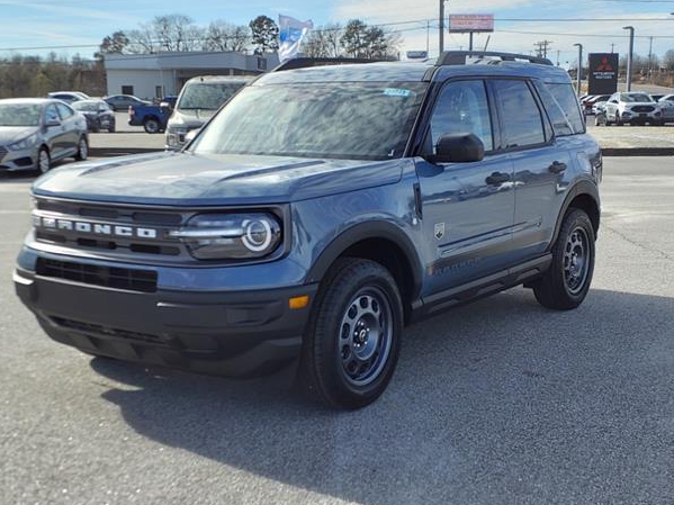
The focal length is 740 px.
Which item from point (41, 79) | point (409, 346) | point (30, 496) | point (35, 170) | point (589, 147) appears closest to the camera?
point (30, 496)

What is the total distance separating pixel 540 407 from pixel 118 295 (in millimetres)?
2285

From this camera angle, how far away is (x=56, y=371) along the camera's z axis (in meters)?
4.53

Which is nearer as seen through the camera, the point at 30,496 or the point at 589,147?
the point at 30,496

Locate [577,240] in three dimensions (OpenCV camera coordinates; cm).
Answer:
(199, -10, 608)

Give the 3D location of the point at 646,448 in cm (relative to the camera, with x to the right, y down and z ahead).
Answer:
(148, 94, 353)

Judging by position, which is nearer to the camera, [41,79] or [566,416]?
[566,416]

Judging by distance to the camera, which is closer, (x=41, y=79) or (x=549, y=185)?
(x=549, y=185)

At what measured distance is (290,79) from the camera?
518 cm

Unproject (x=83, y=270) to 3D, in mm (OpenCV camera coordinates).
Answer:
(-1230, 87, 3603)

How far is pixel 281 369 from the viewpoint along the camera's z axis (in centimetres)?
357

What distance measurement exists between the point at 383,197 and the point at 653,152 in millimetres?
19313

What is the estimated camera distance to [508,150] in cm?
512

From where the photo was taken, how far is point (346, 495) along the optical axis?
3135mm

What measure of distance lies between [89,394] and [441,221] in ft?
7.41

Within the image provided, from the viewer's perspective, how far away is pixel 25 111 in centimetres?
1596

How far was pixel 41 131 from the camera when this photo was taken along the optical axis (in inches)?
609

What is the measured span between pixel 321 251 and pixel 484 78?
7.24 feet

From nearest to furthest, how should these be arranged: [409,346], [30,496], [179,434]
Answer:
[30,496] → [179,434] → [409,346]

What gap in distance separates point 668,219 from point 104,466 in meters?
8.93

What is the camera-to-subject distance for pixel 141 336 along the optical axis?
11.4ft

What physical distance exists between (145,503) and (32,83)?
254 ft

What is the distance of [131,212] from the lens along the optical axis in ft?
11.4
